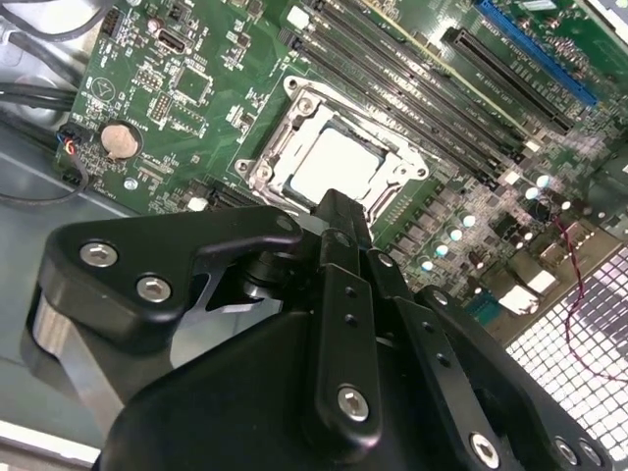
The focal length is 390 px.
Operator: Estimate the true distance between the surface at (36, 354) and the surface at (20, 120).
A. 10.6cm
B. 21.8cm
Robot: B. 21.8cm
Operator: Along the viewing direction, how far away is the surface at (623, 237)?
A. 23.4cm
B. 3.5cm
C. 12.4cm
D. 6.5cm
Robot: A. 23.4cm
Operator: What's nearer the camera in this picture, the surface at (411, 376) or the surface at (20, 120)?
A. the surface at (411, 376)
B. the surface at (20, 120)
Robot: A. the surface at (411, 376)
